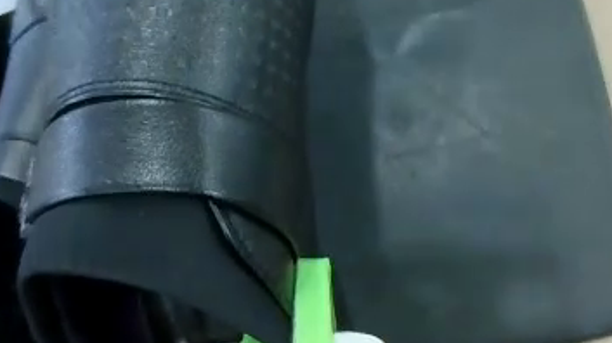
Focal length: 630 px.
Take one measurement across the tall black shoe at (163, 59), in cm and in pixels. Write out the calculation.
True size ≈ 6.2 cm
Edges: (47, 50), (304, 71)
Size in the image = √((304 − 47)² + (71 − 50)²) = 258 px
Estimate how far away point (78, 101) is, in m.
0.13
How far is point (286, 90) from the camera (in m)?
0.14
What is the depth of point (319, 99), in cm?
31.9
